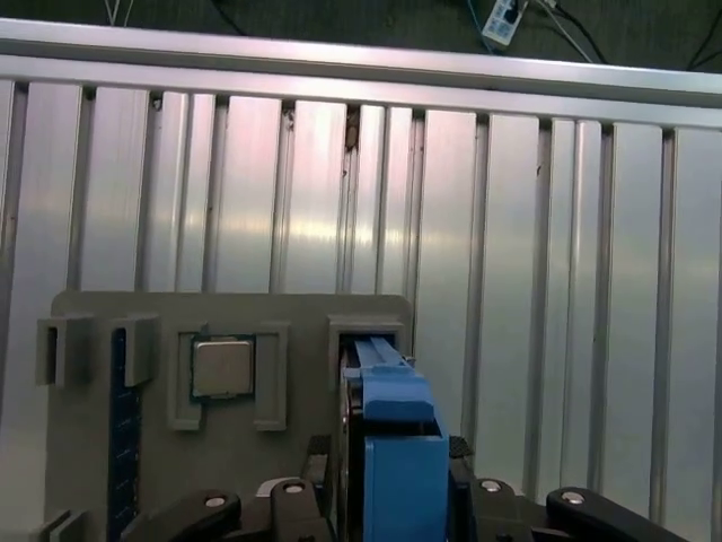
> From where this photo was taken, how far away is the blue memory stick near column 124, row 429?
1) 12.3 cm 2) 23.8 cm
2
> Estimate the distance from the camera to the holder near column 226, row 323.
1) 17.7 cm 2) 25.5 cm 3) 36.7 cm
2
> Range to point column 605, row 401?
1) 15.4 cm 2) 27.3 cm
2
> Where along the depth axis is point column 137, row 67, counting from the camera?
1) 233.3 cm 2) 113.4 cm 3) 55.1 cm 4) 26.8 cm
4
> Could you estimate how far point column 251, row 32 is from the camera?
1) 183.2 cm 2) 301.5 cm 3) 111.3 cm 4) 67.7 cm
3
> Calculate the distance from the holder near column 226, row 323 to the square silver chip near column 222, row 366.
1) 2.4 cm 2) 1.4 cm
1
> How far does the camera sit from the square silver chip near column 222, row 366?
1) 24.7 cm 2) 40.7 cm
1
